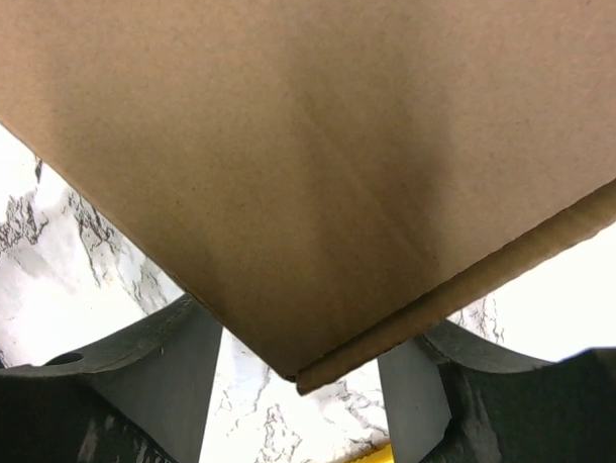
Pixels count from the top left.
Question: Depth difference? the spot at pixel (30, 342) vs. the spot at pixel (350, 126). Answer in a sentence.
Answer: Along the optical axis, the spot at pixel (30, 342) is offset behind the spot at pixel (350, 126) by 10.4cm.

Question: How far is the spot at pixel (320, 305) from where the picture was taken? Answer in a sentence.
Answer: Along the camera's viewing axis, the spot at pixel (320, 305) is 8.2cm out.

Question: From the camera's viewpoint, is the spot at pixel (337, 341) closer in than the spot at pixel (98, 54)?
Answer: no

Question: Can you tell how far the spot at pixel (35, 69) is from the camera? Answer in a sentence.
Answer: The spot at pixel (35, 69) lies at roughly 6.3cm from the camera.

Question: What's the range from the camera to the spot at pixel (519, 258)? Answer in a sentence.
Answer: The spot at pixel (519, 258) sits 7.4cm from the camera.

Question: how far apart the spot at pixel (519, 258) and the spot at pixel (350, 126)
Answer in a sentence.
Answer: Between the spot at pixel (519, 258) and the spot at pixel (350, 126), the distance is 4.1cm.

